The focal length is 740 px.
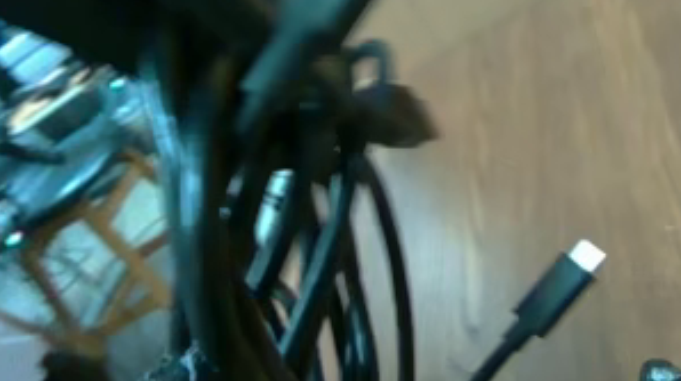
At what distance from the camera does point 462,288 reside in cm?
54.0

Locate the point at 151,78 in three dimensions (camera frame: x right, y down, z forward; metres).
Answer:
(-0.030, -0.018, 0.124)

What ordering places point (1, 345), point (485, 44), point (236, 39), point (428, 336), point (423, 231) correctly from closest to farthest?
point (236, 39) < point (1, 345) < point (428, 336) < point (423, 231) < point (485, 44)

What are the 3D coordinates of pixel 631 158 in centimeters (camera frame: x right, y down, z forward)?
(21.4, -2.3, 52.2)

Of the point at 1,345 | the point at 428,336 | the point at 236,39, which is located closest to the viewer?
the point at 236,39

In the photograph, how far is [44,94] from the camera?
2.228 metres

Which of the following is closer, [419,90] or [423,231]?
[423,231]

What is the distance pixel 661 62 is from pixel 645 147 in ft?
0.355

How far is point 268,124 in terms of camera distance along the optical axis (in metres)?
0.124

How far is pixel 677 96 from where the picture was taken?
54.0 centimetres

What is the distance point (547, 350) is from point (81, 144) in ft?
5.958

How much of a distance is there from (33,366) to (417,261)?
0.281 m

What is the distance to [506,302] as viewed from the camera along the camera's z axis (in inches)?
19.65

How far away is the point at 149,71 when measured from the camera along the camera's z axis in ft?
0.409

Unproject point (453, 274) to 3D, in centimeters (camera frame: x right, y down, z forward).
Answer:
(8.6, 6.3, 55.7)

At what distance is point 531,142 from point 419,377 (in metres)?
0.232

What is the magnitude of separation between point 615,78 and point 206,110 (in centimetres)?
56.0

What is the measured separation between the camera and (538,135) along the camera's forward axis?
62.3cm

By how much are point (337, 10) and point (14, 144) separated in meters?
2.077

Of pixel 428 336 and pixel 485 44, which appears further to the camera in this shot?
pixel 485 44

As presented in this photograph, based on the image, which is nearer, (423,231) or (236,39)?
(236,39)

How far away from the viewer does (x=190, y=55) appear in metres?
0.125

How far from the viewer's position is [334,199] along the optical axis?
13.3 centimetres
